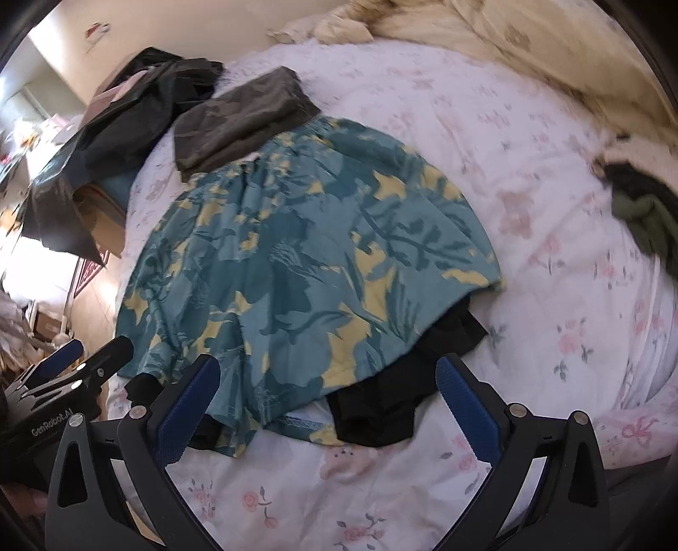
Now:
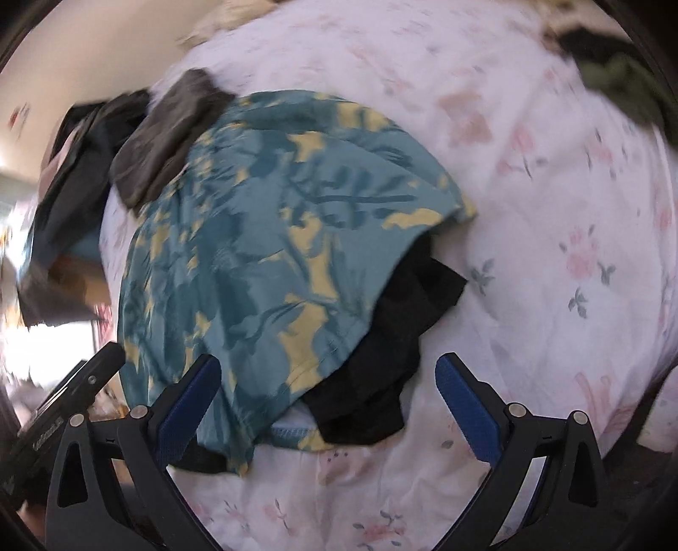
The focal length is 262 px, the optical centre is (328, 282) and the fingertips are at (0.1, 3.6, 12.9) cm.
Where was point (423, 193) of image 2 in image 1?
[477, 261]
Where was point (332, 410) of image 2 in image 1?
[358, 409]
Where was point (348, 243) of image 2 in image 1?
[410, 279]
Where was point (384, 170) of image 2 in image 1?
[452, 233]
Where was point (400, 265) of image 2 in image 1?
[452, 308]
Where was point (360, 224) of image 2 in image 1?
[423, 268]
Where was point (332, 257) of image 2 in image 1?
[392, 286]
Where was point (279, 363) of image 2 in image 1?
[317, 358]
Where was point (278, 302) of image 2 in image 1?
[332, 307]
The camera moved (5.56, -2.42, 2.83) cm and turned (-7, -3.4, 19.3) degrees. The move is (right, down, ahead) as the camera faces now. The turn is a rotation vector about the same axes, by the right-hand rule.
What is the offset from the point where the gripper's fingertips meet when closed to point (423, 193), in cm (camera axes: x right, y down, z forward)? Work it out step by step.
Same point in image 1: (477, 261)
Lens distortion: too large to triangulate
Estimated depth ≈ 13.8 cm
Right of the camera ≈ 5.5 cm
Down from the camera ≈ -5.2 cm
From the fingertips = (right, down, depth) - fingertips = (5.5, -5.2, 13.8) - (0.1, 3.6, 12.9) = (5.4, -8.8, 0.9) cm
Between the fingers? no
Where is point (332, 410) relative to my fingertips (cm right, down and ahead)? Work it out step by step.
Same point in image 1: (358, 409)
Lens distortion: too large to triangulate
Estimated depth ≈ 15.3 cm
Right of the camera ≈ 0.3 cm
Down from the camera ≈ 8.2 cm
From the fingertips = (right, down, depth) - fingertips = (0.3, 8.2, 15.3) - (0.1, 3.6, 12.9) = (0.2, 4.6, 2.4) cm
Between the fingers? no
